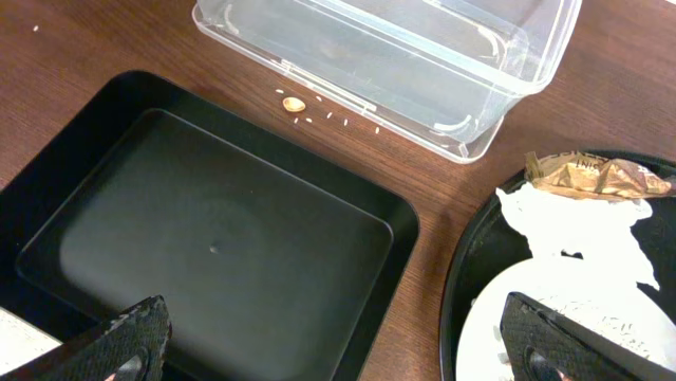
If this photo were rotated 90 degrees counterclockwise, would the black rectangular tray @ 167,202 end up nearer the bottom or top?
Bottom

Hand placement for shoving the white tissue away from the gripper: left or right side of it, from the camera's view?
Left

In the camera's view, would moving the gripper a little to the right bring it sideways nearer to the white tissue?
Yes

